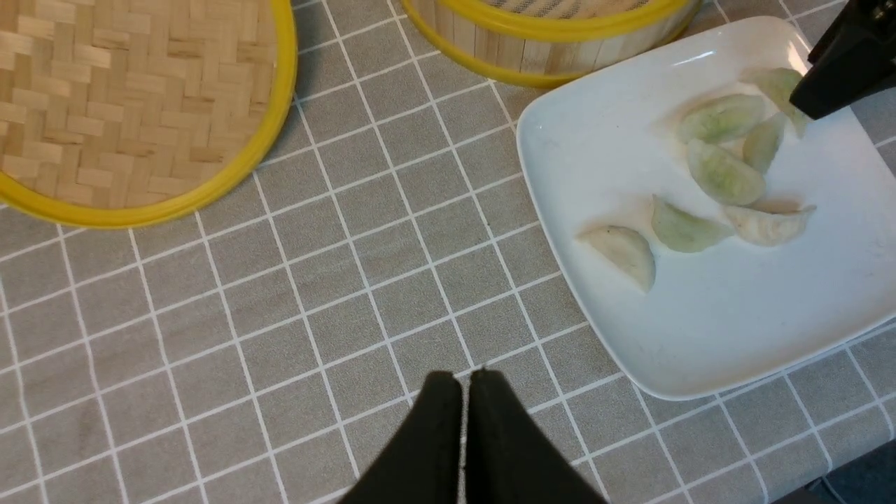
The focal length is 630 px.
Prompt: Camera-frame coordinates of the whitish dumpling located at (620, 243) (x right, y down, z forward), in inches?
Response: (4.5, -0.4, 16.8)

